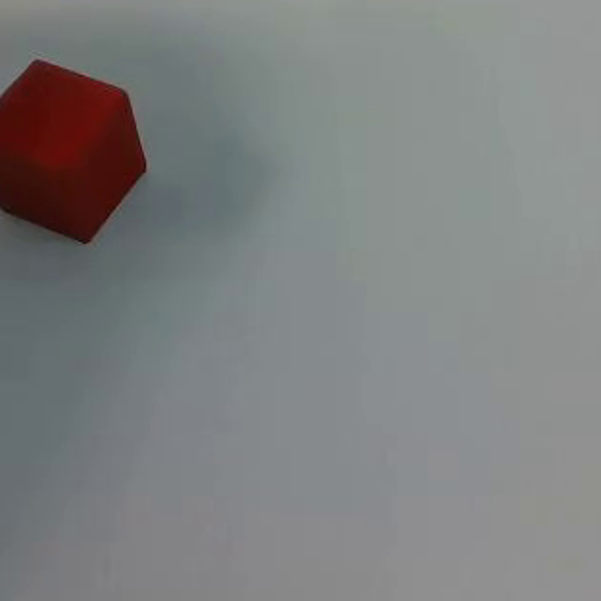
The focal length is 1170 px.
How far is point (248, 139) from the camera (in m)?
0.537
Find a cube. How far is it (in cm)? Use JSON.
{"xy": [56, 148], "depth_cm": 47.2}
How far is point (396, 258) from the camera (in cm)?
48.2
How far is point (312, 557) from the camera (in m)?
0.400
